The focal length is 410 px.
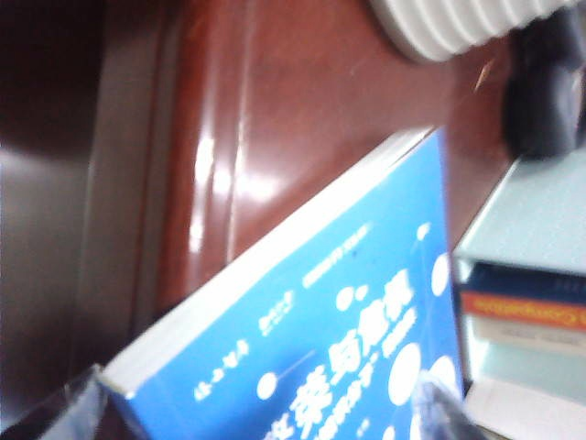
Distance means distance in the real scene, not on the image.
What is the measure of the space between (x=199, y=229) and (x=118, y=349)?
0.046 m

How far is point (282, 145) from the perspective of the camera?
15.0cm

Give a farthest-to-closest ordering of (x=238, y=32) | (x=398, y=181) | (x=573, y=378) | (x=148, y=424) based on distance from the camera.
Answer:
(x=573, y=378) > (x=398, y=181) > (x=238, y=32) > (x=148, y=424)

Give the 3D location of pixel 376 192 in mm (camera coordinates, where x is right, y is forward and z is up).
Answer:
(30, 163, 11)

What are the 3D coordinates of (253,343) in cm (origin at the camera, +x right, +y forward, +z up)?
(-1.4, 11.9, -3.5)

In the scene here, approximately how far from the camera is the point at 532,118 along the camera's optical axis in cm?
37.3

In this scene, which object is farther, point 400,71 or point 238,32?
point 400,71

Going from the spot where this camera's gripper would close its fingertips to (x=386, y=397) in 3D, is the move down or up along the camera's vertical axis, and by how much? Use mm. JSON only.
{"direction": "down", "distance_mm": 41}

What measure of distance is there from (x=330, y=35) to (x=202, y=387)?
5.38 inches

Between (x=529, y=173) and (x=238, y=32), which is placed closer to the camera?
(x=238, y=32)

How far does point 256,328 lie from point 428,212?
0.374 feet

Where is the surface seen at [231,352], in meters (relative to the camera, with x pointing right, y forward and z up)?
(-0.019, 0.114, -0.036)

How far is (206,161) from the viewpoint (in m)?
0.126

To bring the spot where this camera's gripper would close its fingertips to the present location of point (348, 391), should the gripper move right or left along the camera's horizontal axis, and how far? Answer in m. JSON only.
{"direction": "right", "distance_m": 0.028}

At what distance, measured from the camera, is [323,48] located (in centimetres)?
16.4

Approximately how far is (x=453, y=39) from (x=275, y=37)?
0.082 metres

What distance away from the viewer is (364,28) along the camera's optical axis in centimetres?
18.5

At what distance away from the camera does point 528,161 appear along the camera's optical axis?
40.9cm

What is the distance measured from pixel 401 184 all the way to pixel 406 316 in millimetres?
62

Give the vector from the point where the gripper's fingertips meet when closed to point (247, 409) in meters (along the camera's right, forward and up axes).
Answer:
(-0.006, 0.025, -0.016)

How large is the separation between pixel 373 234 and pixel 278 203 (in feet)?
0.131

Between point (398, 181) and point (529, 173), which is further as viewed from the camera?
point (529, 173)

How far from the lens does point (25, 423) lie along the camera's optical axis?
3.00 inches

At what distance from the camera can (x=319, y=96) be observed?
0.165m

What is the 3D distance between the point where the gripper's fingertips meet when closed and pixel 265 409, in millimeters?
36

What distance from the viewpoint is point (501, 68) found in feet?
1.163

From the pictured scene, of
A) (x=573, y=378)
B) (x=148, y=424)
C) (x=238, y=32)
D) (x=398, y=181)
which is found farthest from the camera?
(x=573, y=378)
